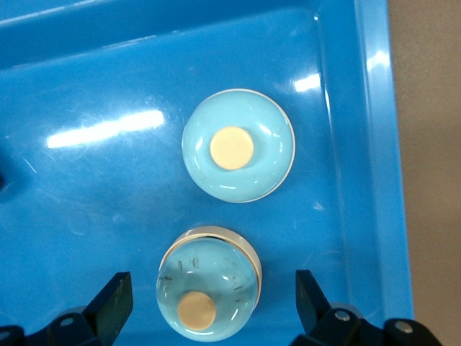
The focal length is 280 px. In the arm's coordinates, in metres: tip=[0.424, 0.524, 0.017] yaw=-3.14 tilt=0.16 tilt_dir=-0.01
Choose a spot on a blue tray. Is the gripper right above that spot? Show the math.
Blue tray: at (112, 75)
Spot straight below the gripper: (213, 275)
Gap right in the picture ≈ -0.065 m
Gap up in the picture ≈ 0.120 m
Picture right, in the arm's axes = (cos(yaw), sin(yaw)) = (cos(-3.14), sin(-3.14)) = (-1.000, -0.002)
Picture up, in the arm's axes = (-sin(yaw), cos(yaw)) = (0.002, -1.000)
Move = gap right · picture right + gap up · picture up = -0.065 · (-1.000, -0.002) + 0.120 · (0.002, -1.000) = (0.065, -0.120) m
Target = tip + move = (0.424, 0.524) + (0.065, -0.120) = (0.489, 0.404) m
Distance to move = √(0.065² + (-0.120)²) = 0.136 m
Lined up (within 0.02 m)? 0.136 ≥ 0.02, so no
